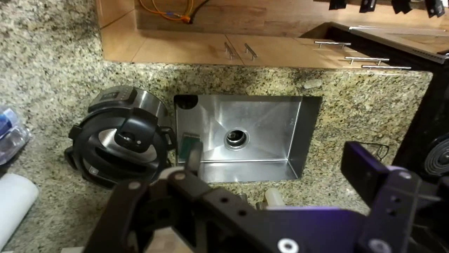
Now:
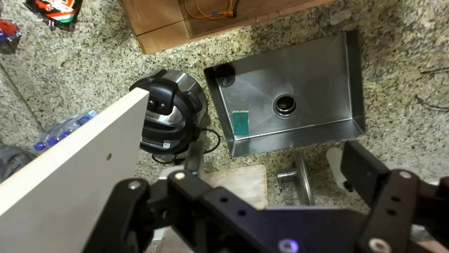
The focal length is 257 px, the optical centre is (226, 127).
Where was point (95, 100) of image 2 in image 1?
[16, 96]
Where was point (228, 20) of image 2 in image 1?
[182, 25]
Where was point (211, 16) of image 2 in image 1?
[165, 14]
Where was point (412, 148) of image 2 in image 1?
[329, 195]
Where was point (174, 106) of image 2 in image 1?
[151, 144]
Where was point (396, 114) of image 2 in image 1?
[327, 168]
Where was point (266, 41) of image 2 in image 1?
[246, 86]
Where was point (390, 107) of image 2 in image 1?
[324, 162]
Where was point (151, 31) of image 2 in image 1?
[109, 25]
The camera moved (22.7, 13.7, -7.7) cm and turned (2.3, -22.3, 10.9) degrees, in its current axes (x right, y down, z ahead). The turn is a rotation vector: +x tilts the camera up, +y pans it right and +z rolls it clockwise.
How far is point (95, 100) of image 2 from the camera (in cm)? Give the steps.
In image 1: (16, 96)
Lens distortion: small
With the camera's turn undone = (16, 96) rotated by (-2.3, 22.3, -10.9) degrees = (147, 135)
Disparity in x = 147 - 95 = 52 px
Pixels from centre = 147 - 226 = -79 px
Depth = (focal length * move right - pixels from centre * move ahead) / disparity = (257 * 22.7 - (-79) * (-7.7)) / 52 = (5833.9 - 608.3) / 52 = 5225.6 / 52 = 100.5 cm
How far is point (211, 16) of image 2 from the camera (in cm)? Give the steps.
In image 1: (165, 14)
Lens distortion: small
With the camera's turn undone = (165, 14) rotated by (-2.3, 22.3, -10.9) degrees = (248, 33)
Disparity in x = 248 - 211 = 37 px
Pixels from centre = 248 - 226 = 22 px
Depth = (focal length * move right - pixels from centre * move ahead) / disparity = (257 * 22.7 - 22 * (-7.7)) / 37 = (5833.9 - (-169.4)) / 37 = 6003.3 / 37 = 162.3 cm
